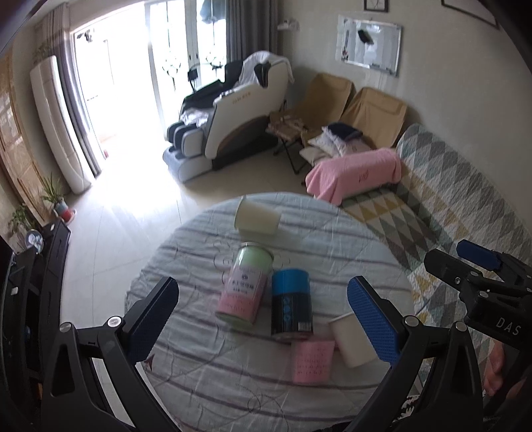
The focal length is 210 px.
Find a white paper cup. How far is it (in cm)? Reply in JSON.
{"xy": [253, 216], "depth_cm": 41.2}
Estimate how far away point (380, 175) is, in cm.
102.3
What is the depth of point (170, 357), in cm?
26.1
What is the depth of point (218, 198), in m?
1.636
